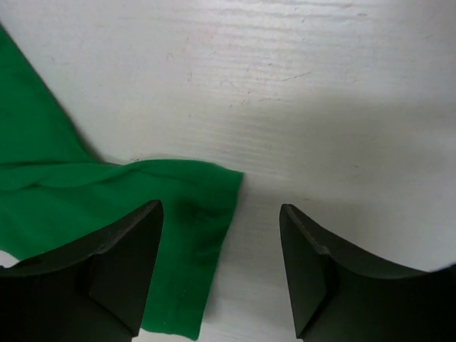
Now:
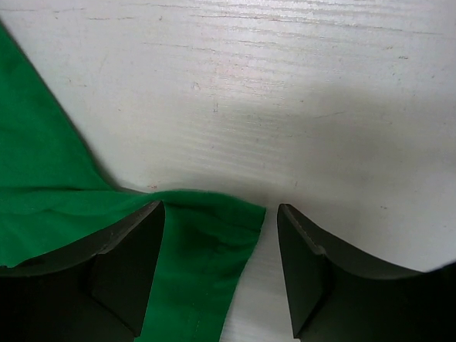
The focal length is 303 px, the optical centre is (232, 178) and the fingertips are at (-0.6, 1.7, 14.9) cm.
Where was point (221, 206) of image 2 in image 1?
[199, 173]
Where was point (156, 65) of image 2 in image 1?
[132, 39]
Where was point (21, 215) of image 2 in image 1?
[10, 191]
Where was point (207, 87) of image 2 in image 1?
[181, 58]
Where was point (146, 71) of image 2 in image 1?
[123, 45]
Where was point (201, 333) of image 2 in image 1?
[187, 300]
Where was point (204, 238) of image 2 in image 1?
[185, 207]
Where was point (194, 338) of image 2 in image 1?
[180, 306]
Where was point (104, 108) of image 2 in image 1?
[86, 84]
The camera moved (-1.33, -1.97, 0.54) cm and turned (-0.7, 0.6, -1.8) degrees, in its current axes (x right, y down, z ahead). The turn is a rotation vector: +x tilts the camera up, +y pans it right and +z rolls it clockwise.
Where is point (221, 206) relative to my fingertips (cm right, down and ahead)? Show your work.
In image 1: (199, 173)
Lens distortion: small
Corrected for the turn = (199, 173) rotated by (0.7, -0.6, 1.8) degrees = (196, 168)
Disparity in y = 168 − 206 = -38 px
Pixels from centre = 168 − 178 = -10 px
Depth = (focal length × move down − pixels from centre × move ahead) ÷ disparity = (303 × (-1.97) − (-10) × 0.54) ÷ (-38) = (-596.91 − (-5.4)) ÷ (-38) = -591.51 ÷ (-38) = 15.6 cm
Right of the camera = (x − centre x) × depth ÷ focal length = (221 − 232) × 15.6 ÷ 303 = -0.6 cm
Down from the camera = (y − centre y) × depth ÷ focal length = (206 − 178) × 15.6 ÷ 303 = 1.4 cm
From the fingertips = (right, down, depth) − fingertips = (-0.6, 1.4, 15.6) − (-0.6, 1.7, 14.9) = (0.0, -0.3, 0.7) cm
Between the fingers? maybe
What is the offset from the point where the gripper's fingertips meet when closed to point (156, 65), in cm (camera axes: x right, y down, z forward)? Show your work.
In image 1: (132, 39)
Lens distortion: small
Corrected for the turn = (132, 39) rotated by (0.7, -0.6, 1.8) degrees = (132, 31)
Disparity in y = 31 − 65 = -34 px
Pixels from centre = 31 − 178 = -147 px
Depth = (focal length × move down − pixels from centre × move ahead) ÷ disparity = (303 × (-1.97) − (-147) × 0.54) ÷ (-34) = (-596.91 − (-79.38)) ÷ (-34) = -517.53 ÷ (-34) = 15.2 cm
Right of the camera = (x − centre x) × depth ÷ focal length = (156 − 232) × 15.2 ÷ 303 = -3.8 cm
Down from the camera = (y − centre y) × depth ÷ focal length = (65 − 178) × 15.2 ÷ 303 = -5.7 cm
From the fingertips = (right, down, depth) − fingertips = (-3.8, -5.7, 15.2) − (-0.6, 1.7, 14.9) = (-3.2, -7.4, 0.3) cm
Between the fingers? no
